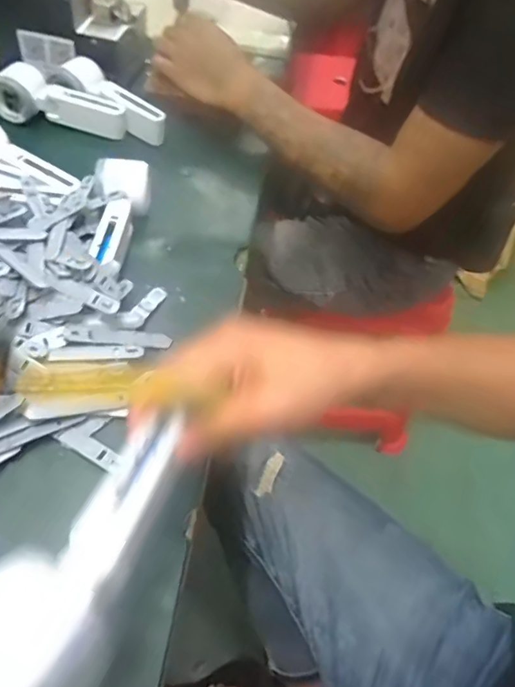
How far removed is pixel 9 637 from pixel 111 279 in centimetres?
28.0

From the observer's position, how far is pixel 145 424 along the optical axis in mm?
312

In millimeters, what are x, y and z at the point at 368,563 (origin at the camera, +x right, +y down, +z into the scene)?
(108, 214, 522)

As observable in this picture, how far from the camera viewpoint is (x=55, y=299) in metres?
0.43

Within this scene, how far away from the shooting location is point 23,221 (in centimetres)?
49.4

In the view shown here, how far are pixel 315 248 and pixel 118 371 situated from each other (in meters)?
0.40

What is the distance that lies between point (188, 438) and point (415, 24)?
0.51 meters

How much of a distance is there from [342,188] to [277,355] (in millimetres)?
342

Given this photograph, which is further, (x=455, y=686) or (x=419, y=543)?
(x=419, y=543)

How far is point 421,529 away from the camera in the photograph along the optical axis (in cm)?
124.8

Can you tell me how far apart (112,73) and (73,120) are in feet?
0.29

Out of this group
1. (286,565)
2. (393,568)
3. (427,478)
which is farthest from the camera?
(427,478)

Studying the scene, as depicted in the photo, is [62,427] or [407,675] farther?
[407,675]

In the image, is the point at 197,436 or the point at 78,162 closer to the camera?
the point at 197,436

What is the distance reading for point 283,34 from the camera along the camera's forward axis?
0.84 meters

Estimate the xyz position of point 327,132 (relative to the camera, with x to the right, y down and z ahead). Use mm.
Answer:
(79, -237, 575)

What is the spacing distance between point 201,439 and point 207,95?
496 mm

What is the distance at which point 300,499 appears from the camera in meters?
0.59

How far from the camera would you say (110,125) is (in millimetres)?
634

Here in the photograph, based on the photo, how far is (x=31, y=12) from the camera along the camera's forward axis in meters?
0.62

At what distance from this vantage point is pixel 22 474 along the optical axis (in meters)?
0.38

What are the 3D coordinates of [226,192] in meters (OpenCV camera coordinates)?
(-0.037, -0.184, 0.616)

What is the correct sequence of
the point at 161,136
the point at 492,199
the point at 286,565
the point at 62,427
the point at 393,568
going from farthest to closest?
the point at 492,199 > the point at 161,136 > the point at 286,565 > the point at 393,568 > the point at 62,427
